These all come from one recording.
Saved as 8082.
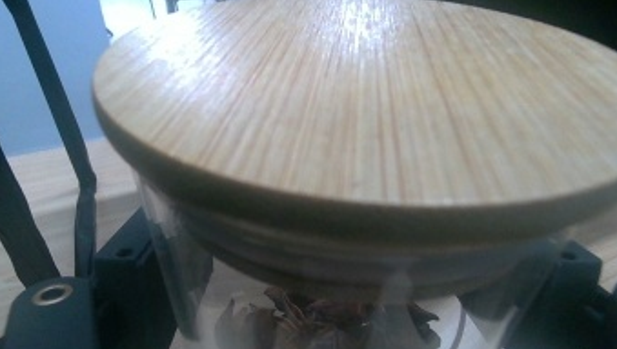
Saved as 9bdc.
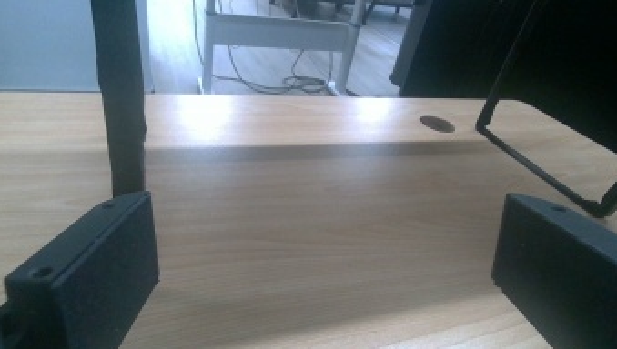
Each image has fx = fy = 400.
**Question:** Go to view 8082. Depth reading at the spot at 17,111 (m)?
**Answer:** 1.30

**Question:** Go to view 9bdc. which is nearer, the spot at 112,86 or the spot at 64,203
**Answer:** spot at 112,86

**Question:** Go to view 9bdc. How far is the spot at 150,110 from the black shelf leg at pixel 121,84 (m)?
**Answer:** 0.26

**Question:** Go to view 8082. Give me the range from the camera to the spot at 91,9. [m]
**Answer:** 1.38

